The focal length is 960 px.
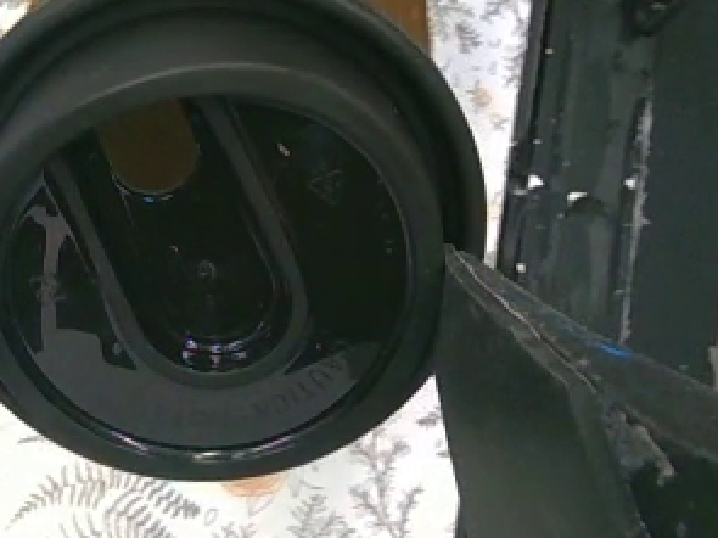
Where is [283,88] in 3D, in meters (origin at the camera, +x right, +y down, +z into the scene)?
(-0.010, -0.024, 0.126)

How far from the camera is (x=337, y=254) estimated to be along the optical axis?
144 mm

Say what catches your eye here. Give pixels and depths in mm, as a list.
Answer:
- black lid (210, 205): 139 mm

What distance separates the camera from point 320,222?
0.466 feet

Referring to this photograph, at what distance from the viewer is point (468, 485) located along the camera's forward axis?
0.135 m

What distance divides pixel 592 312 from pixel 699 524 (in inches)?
19.51

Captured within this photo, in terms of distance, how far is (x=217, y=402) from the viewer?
0.151 meters

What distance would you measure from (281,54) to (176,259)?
0.035 meters

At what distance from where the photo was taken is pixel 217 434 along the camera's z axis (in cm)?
15.4

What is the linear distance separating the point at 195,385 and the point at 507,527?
52mm

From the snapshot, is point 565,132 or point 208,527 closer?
point 208,527

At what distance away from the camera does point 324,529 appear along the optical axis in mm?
516

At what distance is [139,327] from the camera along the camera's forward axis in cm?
14.3

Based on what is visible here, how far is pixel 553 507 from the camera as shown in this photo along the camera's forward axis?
10.3 cm

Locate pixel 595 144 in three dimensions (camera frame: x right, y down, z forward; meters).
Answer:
(0.133, -0.072, 0.565)

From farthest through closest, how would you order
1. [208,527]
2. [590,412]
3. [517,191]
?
[517,191] > [208,527] > [590,412]

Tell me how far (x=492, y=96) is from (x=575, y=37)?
64mm
